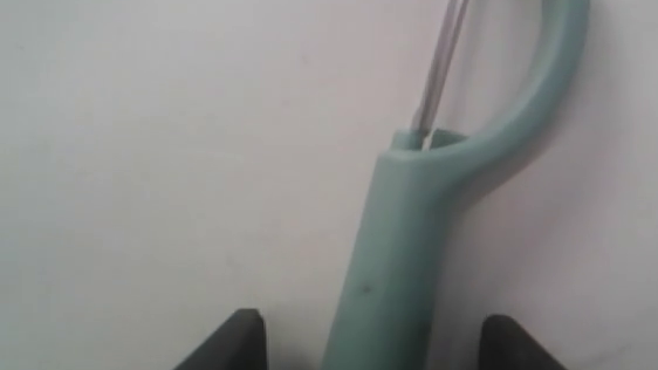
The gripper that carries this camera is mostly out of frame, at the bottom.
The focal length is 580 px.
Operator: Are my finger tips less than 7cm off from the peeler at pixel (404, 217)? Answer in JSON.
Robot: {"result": true}
